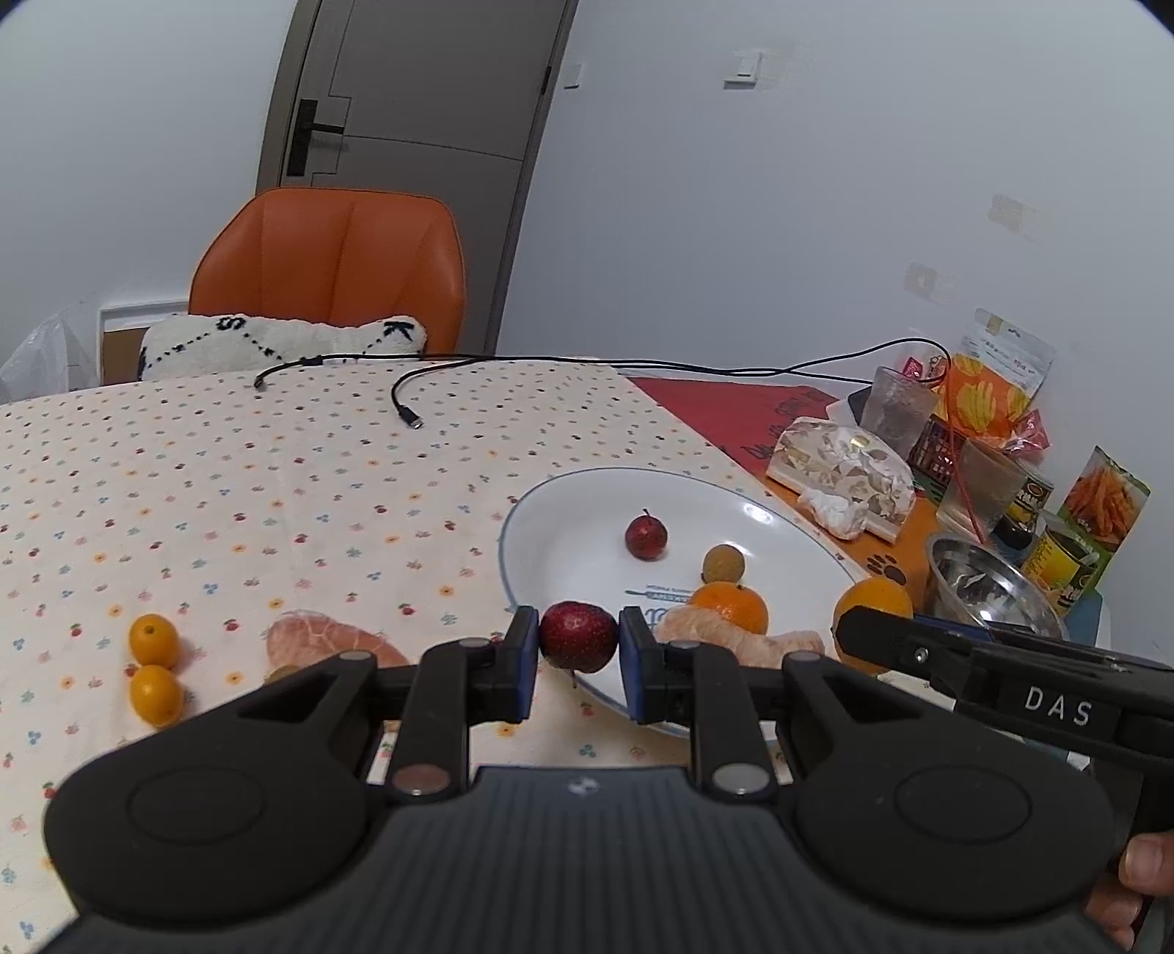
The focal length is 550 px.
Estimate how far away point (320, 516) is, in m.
0.295
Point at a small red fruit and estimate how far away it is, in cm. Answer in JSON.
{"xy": [578, 635], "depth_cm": 14.3}
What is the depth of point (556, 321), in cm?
159.3
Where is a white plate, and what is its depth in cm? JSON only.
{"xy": [544, 513], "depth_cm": 29.9}
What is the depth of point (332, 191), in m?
0.788
